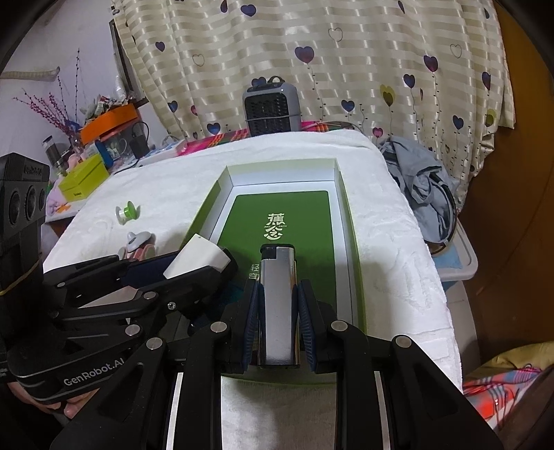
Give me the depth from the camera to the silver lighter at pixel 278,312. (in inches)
4.5 in
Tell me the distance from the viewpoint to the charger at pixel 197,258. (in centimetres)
13.4 cm
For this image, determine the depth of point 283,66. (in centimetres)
51.9 cm
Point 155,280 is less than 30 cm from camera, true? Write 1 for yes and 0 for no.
1
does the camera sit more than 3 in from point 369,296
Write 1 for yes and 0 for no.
1
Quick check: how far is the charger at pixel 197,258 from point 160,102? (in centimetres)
79.0 cm
